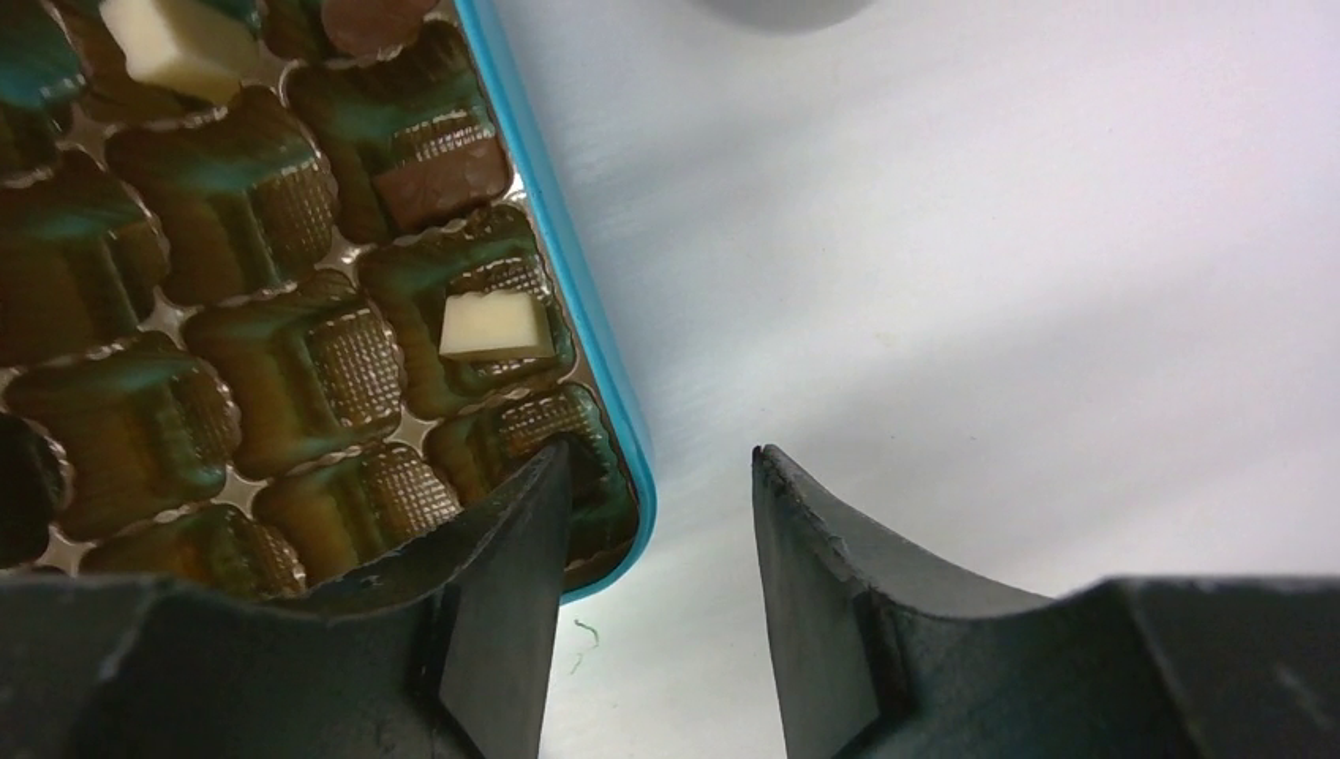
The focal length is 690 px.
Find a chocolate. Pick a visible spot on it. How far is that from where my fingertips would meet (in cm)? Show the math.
Where the fingertips would meet: at (659, 459), depth ~ 15.0 cm
Chocolate: at (375, 32), depth ~ 16.0 cm
Ahead = object depth - fingertip depth = 16.0 - 15.0 = 1.0 cm
Right of the fingertips ~ -6.7 cm
Down from the fingertips ~ -9.9 cm
Total distance = sqrt(ahead**2 + right**2 + down**2) = sqrt(1.0**2 + (-6.7)**2 + (-9.9)**2) = 12.0 cm
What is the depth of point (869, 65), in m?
0.204
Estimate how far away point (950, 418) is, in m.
0.214
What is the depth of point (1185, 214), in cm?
21.2
